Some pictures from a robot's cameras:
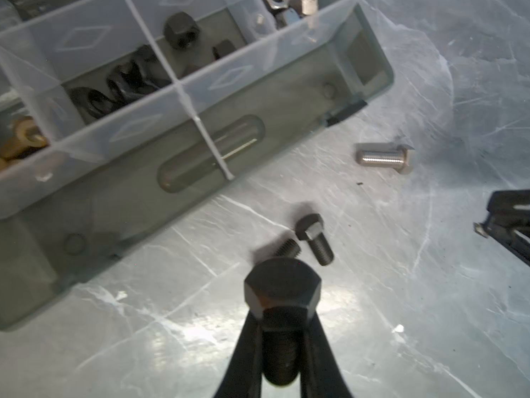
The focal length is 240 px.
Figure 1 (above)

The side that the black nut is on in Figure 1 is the left.
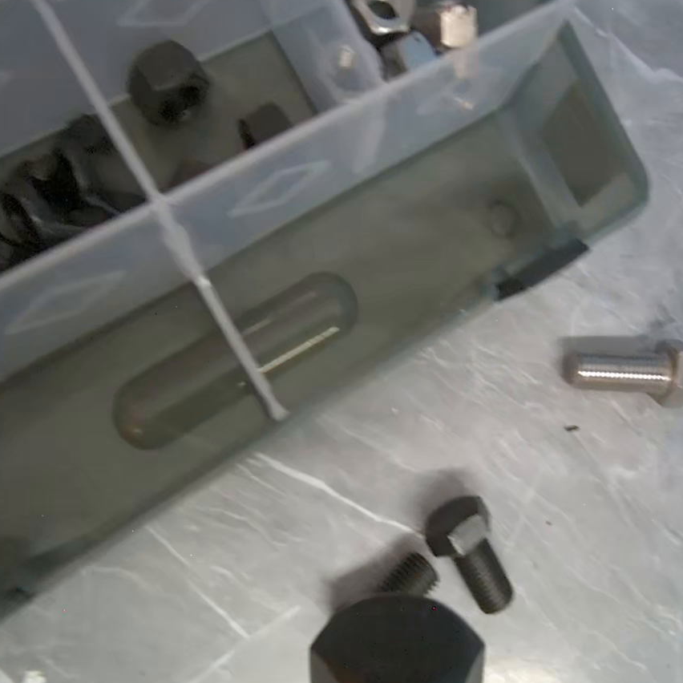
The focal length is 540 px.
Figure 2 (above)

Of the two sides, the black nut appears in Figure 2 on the left.
